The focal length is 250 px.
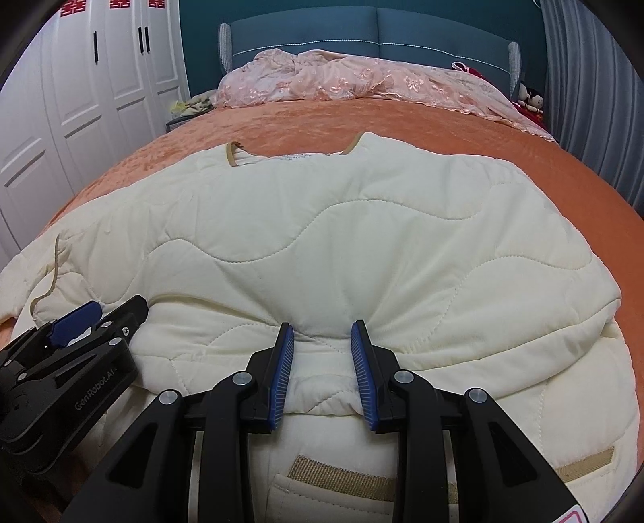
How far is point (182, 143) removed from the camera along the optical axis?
49.1 centimetres

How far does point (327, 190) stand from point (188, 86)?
2076 millimetres

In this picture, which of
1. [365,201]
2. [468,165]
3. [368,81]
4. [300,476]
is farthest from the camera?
[368,81]

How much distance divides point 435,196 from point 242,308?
134 millimetres

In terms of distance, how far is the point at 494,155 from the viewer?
0.348 metres

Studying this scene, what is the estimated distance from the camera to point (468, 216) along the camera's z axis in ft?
0.448

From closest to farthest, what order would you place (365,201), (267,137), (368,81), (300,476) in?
(300,476) → (365,201) → (267,137) → (368,81)

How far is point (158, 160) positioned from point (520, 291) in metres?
0.603

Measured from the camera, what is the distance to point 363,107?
648 millimetres

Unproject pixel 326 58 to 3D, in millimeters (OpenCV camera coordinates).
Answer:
(10, -1049, 903)

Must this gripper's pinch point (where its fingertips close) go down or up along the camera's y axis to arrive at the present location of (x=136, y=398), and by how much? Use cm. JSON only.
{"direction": "down", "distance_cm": 2.9}

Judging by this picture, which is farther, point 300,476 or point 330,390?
point 330,390

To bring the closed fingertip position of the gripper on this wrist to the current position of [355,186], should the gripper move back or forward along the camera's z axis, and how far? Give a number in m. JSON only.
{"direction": "forward", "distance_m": 0.023}

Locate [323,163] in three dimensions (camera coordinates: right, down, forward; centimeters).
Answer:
(0.0, -7.7, 16.8)

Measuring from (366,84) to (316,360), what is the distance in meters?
1.084

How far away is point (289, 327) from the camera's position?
113 mm

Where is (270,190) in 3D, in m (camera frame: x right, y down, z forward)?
(-0.035, -0.052, 0.154)

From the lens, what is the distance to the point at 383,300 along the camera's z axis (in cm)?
11.8

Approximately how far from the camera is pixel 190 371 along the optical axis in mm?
97

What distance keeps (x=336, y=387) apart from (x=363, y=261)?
0.212 feet

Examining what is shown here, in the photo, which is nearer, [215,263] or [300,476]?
[300,476]

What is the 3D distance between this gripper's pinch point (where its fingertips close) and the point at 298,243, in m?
0.053

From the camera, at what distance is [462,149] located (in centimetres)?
34.7

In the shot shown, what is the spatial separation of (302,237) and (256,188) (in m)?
0.055

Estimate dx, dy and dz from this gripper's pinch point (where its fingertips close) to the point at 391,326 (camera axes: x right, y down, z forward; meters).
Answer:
(0.030, -0.011, -0.017)

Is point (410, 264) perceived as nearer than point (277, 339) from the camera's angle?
No

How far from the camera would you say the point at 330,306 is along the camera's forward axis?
120 millimetres
